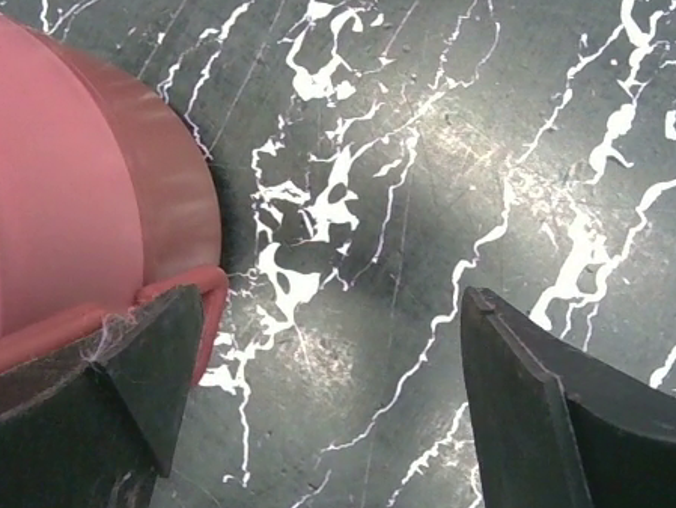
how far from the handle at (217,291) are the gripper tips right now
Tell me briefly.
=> 5 cm, roughly.
